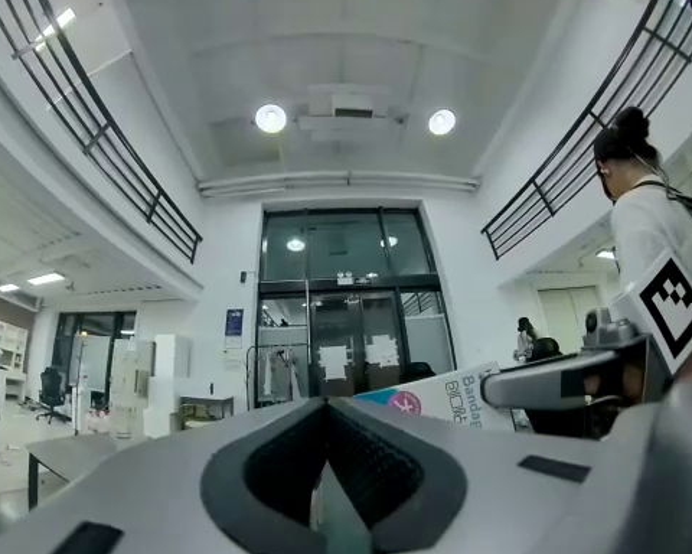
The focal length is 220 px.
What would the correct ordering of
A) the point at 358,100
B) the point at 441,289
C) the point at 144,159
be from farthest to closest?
the point at 441,289 → the point at 358,100 → the point at 144,159

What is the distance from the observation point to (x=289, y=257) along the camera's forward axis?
410.1 centimetres

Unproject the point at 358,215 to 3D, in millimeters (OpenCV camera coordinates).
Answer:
(274, -1339, 4703)

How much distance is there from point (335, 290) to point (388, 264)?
3.945 ft

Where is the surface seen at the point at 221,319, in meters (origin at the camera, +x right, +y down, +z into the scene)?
(-2.002, 0.670, 3.130)

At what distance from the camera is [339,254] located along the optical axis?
424.7 cm

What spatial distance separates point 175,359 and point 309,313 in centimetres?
224.0

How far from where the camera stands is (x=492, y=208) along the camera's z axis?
13.707ft

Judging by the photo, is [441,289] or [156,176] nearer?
[156,176]

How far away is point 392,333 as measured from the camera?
3.634 m

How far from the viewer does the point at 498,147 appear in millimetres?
3820

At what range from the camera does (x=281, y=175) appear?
12.842ft

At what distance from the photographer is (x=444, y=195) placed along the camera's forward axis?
475.4 cm

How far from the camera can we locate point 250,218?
3997 mm

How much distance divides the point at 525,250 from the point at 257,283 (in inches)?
190.67

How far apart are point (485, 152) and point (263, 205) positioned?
4.817 meters

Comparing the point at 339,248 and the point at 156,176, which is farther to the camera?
the point at 339,248

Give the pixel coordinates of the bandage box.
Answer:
[424,397]
